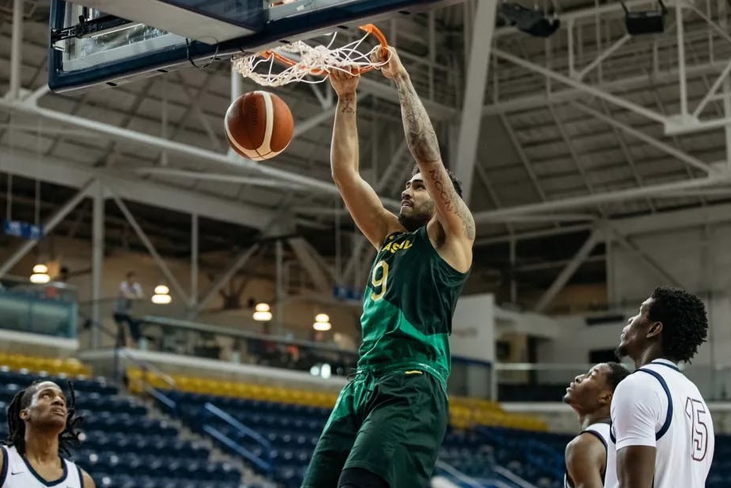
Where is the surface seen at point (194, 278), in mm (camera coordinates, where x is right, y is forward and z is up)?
(-3404, 25500, -681)

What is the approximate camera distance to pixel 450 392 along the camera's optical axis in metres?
24.9

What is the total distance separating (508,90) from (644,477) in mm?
21182

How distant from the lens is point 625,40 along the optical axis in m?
22.3

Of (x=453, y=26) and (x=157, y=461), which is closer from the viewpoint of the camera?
(x=157, y=461)

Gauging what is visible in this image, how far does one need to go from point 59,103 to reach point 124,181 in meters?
2.75

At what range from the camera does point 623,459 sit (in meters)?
4.09

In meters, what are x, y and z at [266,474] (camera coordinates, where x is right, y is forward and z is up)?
(-1.25, 16.18, -2.90)

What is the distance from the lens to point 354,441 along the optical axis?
4410mm

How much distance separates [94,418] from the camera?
52.1 ft

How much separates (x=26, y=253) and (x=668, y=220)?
13.5 meters

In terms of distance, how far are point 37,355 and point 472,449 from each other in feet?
25.0

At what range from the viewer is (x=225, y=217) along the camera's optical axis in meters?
26.5

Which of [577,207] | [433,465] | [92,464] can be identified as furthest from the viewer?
[577,207]

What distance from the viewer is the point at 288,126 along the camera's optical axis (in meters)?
5.85

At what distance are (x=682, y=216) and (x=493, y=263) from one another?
4.68m

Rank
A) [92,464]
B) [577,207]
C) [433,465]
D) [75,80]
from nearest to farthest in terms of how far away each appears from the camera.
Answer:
[433,465] → [75,80] → [92,464] → [577,207]

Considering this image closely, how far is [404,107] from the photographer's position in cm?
473

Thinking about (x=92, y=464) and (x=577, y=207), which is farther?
(x=577, y=207)

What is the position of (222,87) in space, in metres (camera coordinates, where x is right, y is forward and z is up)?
(-2.60, 23.22, 2.83)

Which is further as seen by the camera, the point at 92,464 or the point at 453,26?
the point at 453,26

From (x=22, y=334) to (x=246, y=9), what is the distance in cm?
1391

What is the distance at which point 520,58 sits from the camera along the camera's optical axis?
24140 millimetres
